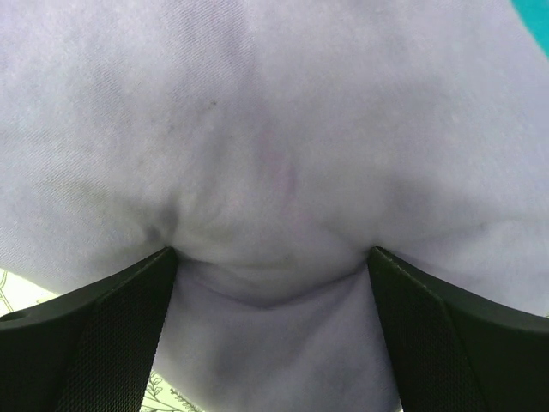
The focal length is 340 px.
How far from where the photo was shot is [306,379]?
0.15 meters

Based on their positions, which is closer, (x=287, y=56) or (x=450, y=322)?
(x=450, y=322)

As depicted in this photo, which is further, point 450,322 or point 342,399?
point 342,399

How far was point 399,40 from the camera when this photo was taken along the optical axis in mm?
127

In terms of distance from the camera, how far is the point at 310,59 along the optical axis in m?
0.13

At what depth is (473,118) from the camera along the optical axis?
129mm

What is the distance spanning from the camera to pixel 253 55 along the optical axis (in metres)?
0.13

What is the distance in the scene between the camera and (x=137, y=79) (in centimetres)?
12.7

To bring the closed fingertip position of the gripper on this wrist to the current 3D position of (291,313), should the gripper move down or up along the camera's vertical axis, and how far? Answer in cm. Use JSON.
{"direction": "down", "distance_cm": 2.6}

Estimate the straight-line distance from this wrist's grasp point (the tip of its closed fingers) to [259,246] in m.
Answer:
0.01

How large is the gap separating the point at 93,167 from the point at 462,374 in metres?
0.14

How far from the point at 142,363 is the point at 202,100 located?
3.74 inches

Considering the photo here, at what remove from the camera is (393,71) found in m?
0.13

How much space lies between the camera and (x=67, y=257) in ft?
0.45

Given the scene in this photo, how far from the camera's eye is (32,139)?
12.9 centimetres

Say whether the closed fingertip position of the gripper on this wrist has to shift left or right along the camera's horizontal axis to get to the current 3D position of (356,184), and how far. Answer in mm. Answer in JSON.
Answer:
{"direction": "right", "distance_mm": 33}

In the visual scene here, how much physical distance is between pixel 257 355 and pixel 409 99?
12.3 centimetres

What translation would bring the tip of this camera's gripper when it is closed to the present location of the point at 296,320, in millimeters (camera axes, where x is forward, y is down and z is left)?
(-2, 29, -11)

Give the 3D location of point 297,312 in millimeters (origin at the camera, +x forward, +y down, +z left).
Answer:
(147, 45, -10)

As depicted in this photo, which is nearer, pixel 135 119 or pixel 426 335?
pixel 426 335

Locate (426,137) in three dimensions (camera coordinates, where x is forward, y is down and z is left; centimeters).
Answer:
(13.0, -2.8, -5.9)

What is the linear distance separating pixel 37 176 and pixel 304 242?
109 millimetres

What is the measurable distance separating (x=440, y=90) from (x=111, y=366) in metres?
0.14

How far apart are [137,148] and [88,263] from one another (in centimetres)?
5.2

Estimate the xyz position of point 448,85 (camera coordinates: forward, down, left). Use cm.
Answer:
(12.8, -4.8, -6.7)
